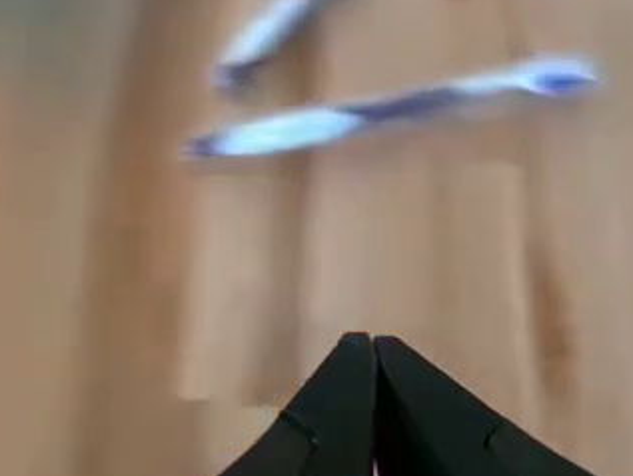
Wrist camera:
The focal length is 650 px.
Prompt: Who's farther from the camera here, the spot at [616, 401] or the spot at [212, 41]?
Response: The spot at [212, 41].

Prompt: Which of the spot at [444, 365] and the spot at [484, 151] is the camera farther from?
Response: The spot at [484, 151].

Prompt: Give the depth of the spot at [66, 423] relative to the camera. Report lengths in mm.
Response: About 213 millimeters.

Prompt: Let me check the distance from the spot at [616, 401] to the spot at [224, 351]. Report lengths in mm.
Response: About 150 millimeters.

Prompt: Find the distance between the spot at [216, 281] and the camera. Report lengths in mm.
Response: About 243 millimeters.

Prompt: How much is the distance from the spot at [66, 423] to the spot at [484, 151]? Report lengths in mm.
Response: About 201 millimeters.

